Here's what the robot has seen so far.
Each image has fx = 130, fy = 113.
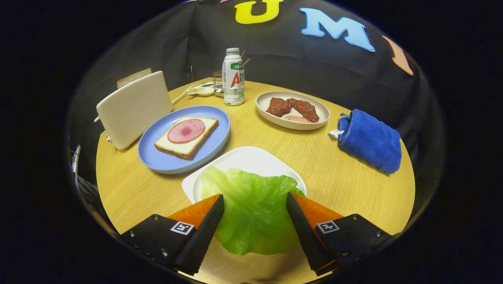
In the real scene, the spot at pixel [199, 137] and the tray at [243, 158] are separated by 94 mm, point to point.
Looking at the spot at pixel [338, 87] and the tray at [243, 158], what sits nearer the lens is the tray at [243, 158].
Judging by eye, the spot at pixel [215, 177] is 156 mm from the camera.
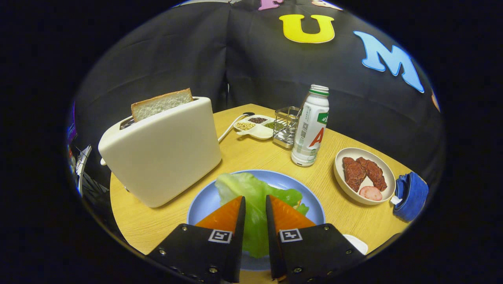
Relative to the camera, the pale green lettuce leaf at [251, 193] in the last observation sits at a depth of 146 mm.
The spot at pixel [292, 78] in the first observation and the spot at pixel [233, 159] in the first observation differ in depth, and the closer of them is the spot at pixel [233, 159] in the first observation.
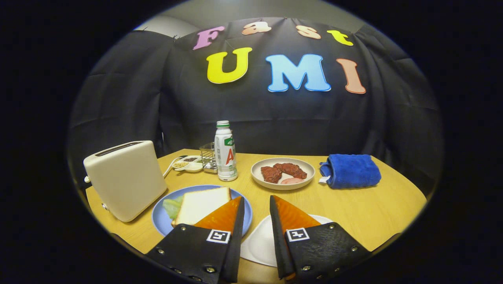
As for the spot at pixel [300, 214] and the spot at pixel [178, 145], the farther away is the spot at pixel [178, 145].
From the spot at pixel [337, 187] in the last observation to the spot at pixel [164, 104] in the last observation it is 1140 mm.
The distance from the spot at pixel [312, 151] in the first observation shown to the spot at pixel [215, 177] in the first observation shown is 177 mm.
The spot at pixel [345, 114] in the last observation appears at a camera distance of 550 mm.
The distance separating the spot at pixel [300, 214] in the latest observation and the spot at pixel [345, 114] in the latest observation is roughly 701 mm.
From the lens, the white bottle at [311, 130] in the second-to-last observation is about 232 mm away.
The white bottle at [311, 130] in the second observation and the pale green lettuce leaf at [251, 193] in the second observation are 176 mm apart.
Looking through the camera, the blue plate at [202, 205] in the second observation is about 167 mm away.
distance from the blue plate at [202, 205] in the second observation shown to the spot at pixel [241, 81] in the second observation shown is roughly 802 mm
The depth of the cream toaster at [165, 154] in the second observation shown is 154 mm.
